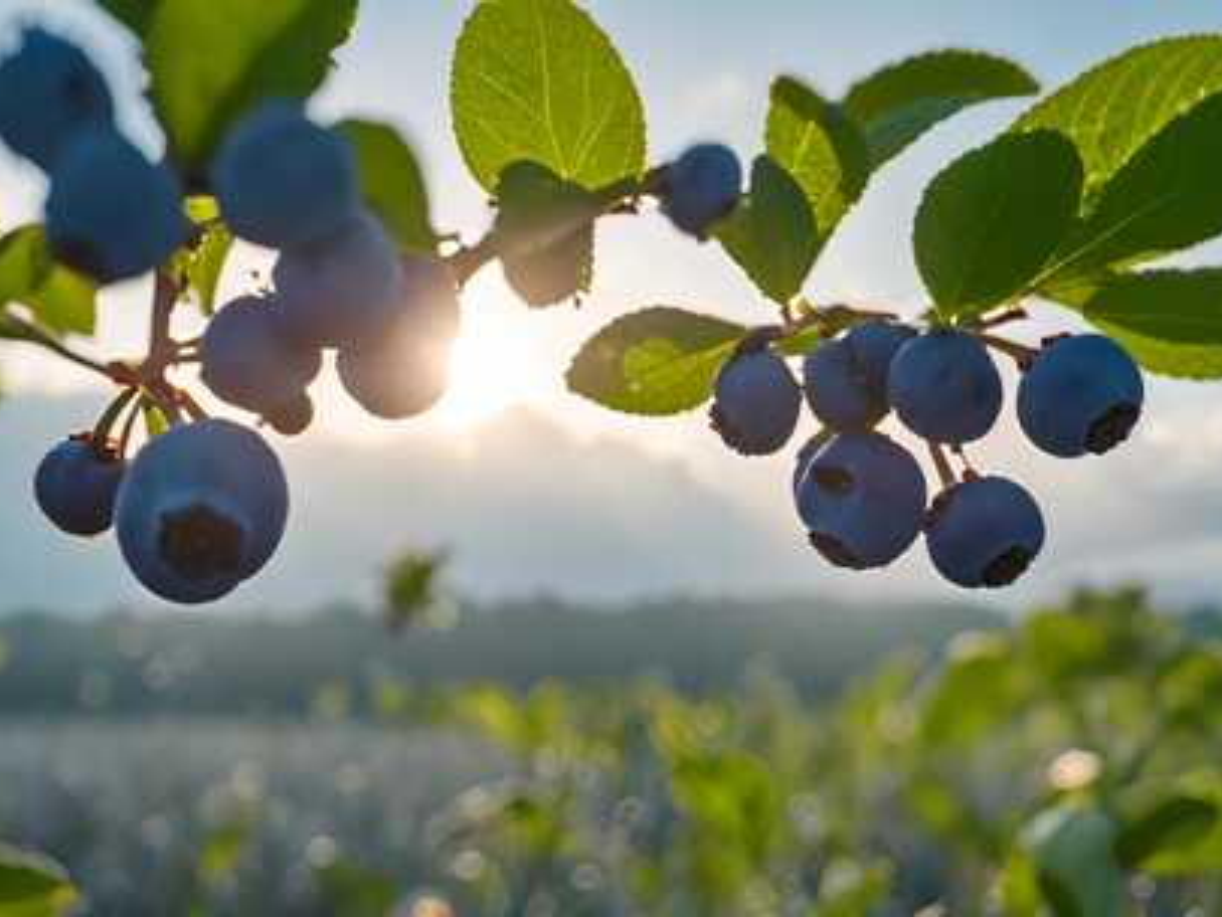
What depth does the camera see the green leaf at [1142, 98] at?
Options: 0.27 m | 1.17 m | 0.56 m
0.27 m
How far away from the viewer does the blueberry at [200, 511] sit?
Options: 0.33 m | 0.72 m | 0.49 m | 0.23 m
0.23 m
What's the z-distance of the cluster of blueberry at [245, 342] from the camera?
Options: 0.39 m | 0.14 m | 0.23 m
0.23 m
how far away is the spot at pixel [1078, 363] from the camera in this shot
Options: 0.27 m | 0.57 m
0.27 m
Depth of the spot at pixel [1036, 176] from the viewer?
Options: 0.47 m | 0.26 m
0.26 m
